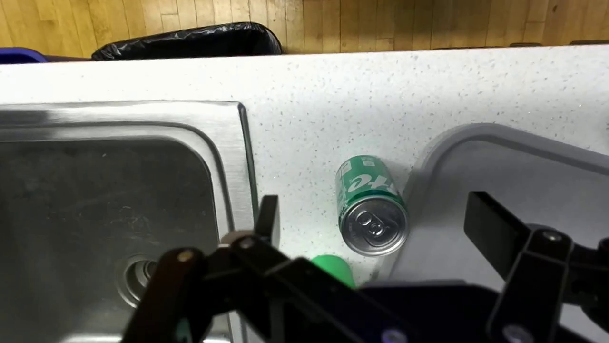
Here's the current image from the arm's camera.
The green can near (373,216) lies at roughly 27.3 cm from the camera.
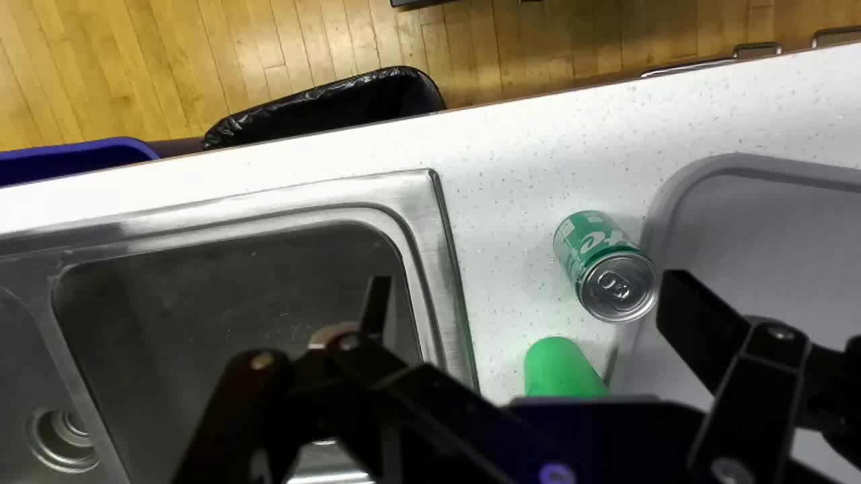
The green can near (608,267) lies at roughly 33.8 cm from the camera.
